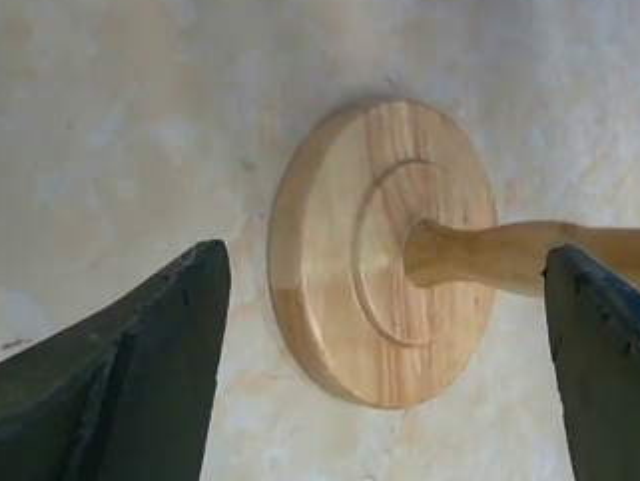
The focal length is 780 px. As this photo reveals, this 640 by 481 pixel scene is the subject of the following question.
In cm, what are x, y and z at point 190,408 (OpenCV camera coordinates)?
(-2.0, 2.6, 12.8)

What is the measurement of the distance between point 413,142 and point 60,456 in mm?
324

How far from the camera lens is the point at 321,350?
0.353 meters

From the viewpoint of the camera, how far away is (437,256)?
369 millimetres

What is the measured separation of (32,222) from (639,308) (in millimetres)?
229

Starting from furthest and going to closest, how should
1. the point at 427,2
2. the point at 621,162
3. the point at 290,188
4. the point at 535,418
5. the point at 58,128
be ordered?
1. the point at 621,162
2. the point at 535,418
3. the point at 427,2
4. the point at 290,188
5. the point at 58,128

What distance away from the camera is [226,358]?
342 millimetres

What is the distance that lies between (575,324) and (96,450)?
0.075 metres

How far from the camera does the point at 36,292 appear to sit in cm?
28.6

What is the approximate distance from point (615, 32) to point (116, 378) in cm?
58.2

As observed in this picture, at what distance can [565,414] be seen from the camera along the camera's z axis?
0.133 m

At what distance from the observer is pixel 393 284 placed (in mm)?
374

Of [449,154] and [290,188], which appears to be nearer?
[290,188]

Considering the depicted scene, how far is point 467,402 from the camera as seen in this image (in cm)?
46.1

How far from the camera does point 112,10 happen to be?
300mm

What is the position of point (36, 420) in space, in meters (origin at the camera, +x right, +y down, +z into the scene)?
(-0.026, 0.016, 0.076)

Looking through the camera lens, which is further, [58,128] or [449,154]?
[449,154]

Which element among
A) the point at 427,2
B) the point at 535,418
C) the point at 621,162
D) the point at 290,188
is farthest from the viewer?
the point at 621,162

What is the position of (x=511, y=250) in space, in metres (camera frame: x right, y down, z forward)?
(0.084, 0.004, 0.337)

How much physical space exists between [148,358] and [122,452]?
0.50 inches

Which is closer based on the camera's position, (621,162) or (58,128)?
(58,128)

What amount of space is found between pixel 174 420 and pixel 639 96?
0.589 metres

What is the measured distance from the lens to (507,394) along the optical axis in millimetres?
490
